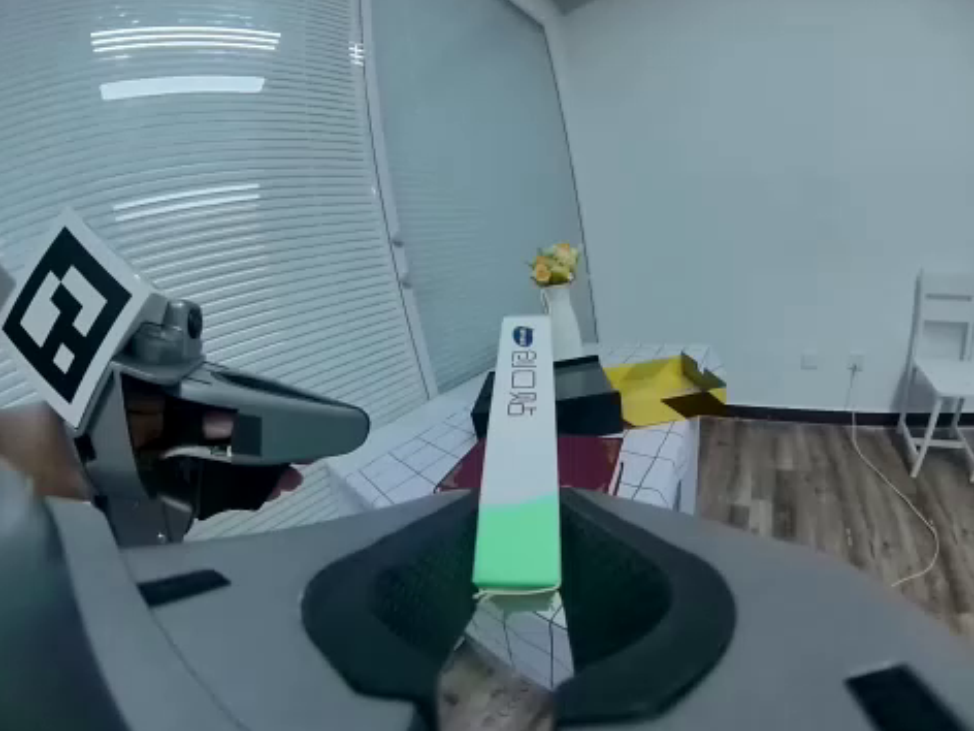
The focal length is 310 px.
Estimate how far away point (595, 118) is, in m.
1.44
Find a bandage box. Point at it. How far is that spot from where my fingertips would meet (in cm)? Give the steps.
Where the fingertips would meet: pixel (502, 481), depth ~ 10.7 cm
Bandage box: pixel (523, 473), depth ~ 9.7 cm
Forward = object depth - fingertip depth = 9.7 - 10.7 = -1.0 cm
Right of the fingertips ~ 0.7 cm
Down from the fingertips ~ -0.8 cm
Total distance = sqrt(forward**2 + right**2 + down**2) = sqrt((-1.0)**2 + 0.7**2 + (-0.8)**2) = 1.5 cm
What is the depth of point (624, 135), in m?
1.41
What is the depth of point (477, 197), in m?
1.01
